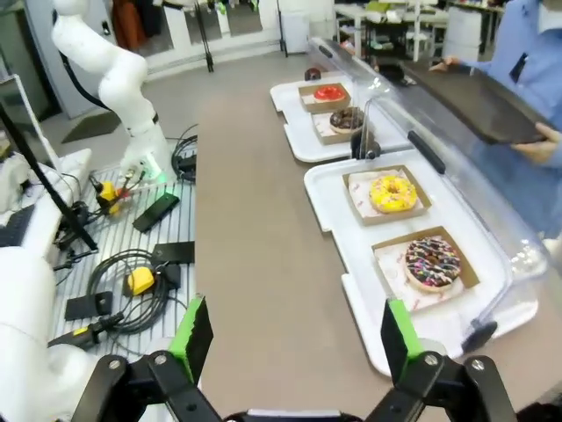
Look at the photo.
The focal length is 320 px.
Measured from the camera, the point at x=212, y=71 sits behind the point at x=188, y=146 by 262 centimeters.
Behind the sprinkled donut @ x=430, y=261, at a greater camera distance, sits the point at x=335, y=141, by 28 centimeters.
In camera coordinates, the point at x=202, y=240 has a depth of 61 centimeters.
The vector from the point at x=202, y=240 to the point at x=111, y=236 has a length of 43 centimeters.
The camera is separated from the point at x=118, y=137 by 275 centimeters.
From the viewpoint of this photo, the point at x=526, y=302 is 39 centimeters away.
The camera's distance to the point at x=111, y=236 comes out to 85 centimeters.
